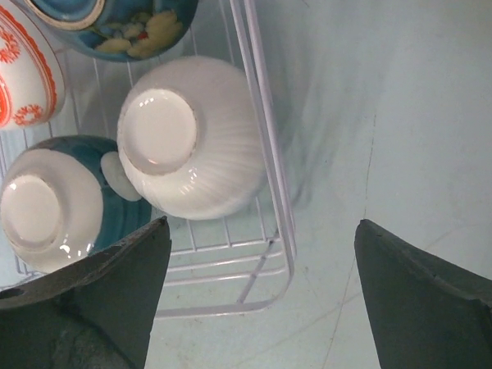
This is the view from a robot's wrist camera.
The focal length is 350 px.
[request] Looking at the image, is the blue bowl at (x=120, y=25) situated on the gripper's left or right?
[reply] Left.
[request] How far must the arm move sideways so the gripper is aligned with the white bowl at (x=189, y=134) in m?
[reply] 0.043 meters to the left.
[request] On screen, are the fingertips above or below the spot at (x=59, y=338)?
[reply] Above.
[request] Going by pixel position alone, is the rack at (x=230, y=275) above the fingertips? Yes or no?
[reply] No.
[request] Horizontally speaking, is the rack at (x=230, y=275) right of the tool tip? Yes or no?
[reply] No.
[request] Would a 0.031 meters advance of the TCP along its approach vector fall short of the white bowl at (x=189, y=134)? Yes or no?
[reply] Yes.
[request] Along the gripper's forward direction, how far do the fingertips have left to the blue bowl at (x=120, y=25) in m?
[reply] 0.134 meters.
